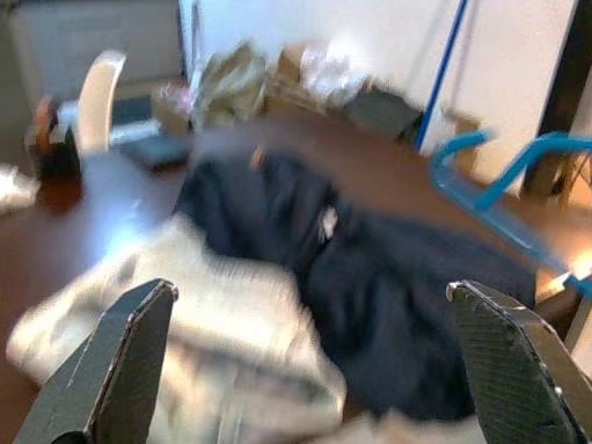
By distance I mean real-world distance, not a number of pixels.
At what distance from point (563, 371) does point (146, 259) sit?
331 mm

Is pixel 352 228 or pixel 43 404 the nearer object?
pixel 43 404

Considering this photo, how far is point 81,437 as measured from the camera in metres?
0.07

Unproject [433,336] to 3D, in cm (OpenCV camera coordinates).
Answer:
(9.7, 8.1, 33.1)

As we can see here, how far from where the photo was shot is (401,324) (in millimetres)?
340

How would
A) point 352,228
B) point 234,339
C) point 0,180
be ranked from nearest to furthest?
1. point 234,339
2. point 352,228
3. point 0,180

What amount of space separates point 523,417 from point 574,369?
0.01 m

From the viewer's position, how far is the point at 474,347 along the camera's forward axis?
10.2 centimetres

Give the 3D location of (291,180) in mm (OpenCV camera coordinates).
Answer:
(-5, -38, 431)

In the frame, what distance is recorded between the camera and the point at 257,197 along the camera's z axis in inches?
16.07

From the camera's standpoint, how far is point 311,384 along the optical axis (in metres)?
0.29

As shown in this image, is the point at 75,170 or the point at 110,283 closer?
the point at 110,283

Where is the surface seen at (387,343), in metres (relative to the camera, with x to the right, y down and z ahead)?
(0.064, 0.085, 0.327)

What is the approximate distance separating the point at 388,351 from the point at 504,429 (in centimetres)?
24.4

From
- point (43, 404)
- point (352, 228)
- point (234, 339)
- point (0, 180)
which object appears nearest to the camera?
point (43, 404)

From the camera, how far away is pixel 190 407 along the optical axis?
0.26 m

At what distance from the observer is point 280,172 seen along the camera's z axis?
1.438ft

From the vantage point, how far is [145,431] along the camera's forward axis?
8.5cm

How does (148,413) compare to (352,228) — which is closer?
(148,413)

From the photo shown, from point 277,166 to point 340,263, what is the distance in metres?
0.11

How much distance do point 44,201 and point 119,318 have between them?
0.58 metres

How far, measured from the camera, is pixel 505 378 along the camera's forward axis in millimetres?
87

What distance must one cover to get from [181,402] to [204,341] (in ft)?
0.13
